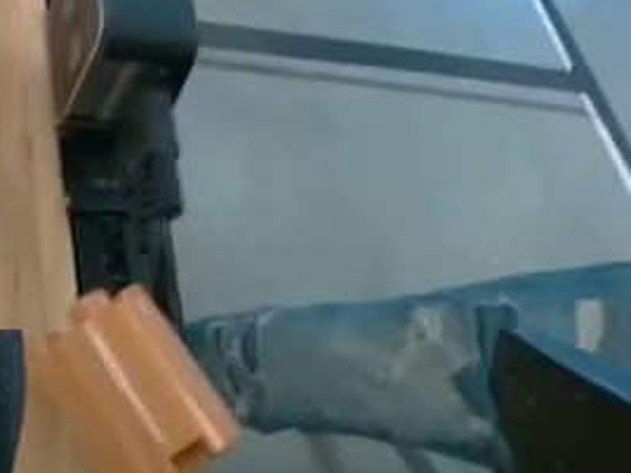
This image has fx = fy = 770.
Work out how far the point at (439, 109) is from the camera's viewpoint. around 175.2 cm
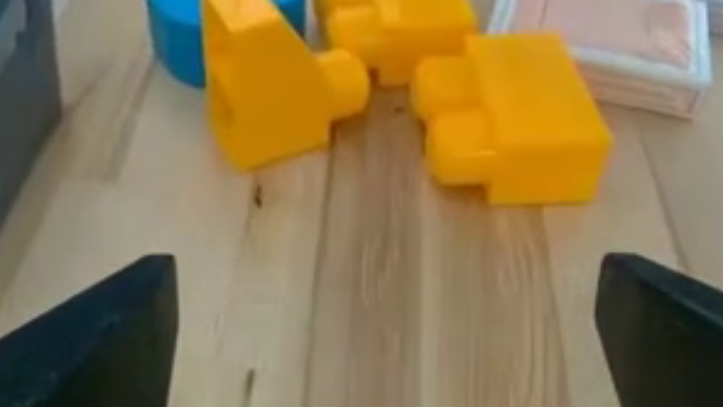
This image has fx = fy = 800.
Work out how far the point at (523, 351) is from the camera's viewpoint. around 24.8 cm
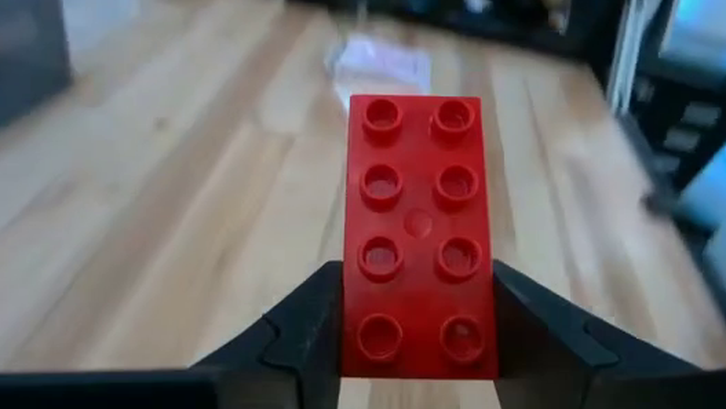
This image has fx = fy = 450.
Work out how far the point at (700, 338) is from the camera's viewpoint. around 27.9 cm
